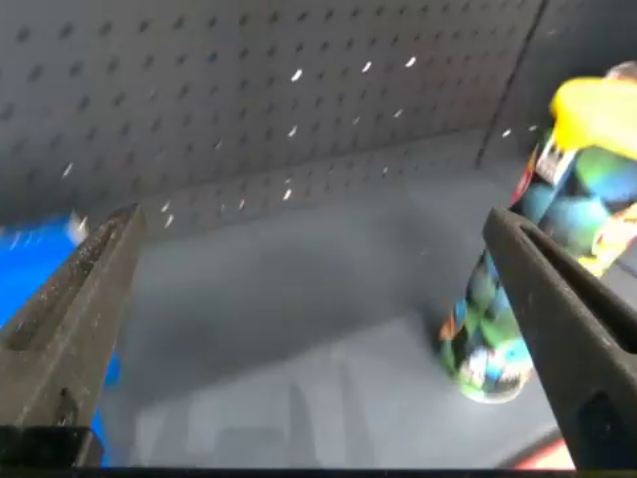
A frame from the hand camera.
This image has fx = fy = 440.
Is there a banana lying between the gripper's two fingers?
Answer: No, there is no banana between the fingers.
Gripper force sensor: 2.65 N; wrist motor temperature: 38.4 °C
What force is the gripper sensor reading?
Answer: The gripper force sensor reads 2.65 N.
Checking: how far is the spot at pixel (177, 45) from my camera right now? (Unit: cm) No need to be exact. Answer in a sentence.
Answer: The camera is separated from the spot at pixel (177, 45) by 31cm.
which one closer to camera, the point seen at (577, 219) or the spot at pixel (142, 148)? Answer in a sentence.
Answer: Measured from the camera, the closer of the point seen at (577, 219) and the spot at pixel (142, 148) is the point seen at (577, 219).
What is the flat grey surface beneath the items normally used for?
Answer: Holding or displaying items
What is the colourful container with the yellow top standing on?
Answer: A grey shelf
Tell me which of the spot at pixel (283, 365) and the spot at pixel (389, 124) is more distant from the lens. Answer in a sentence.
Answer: Seen from the camera, of the spot at pixel (283, 365) and the spot at pixel (389, 124) the further one is the spot at pixel (389, 124).
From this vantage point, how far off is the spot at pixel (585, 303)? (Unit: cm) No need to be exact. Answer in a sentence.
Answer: The distance from the camera to the spot at pixel (585, 303) is 10cm.
